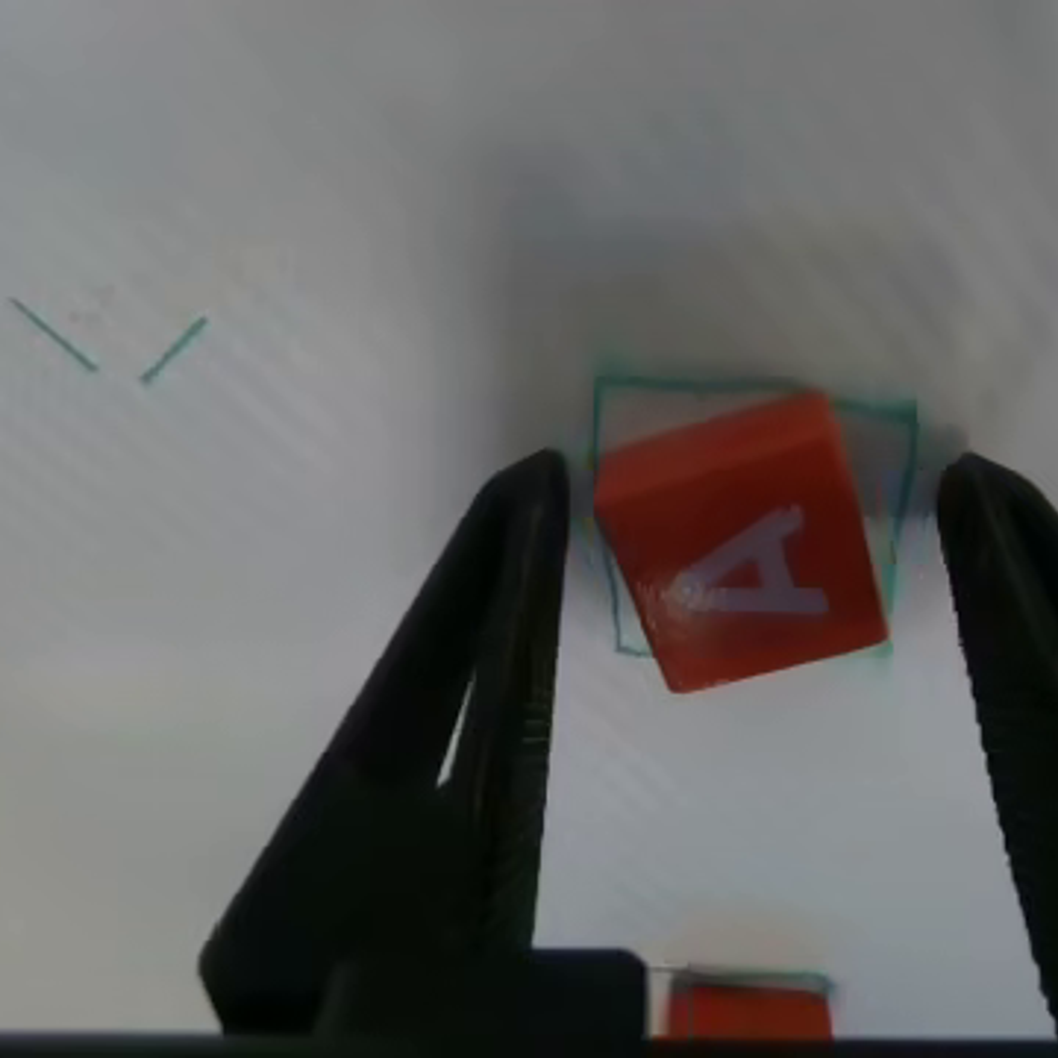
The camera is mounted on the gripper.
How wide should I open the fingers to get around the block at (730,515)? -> ~29 millimetres
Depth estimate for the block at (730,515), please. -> ~110 millimetres
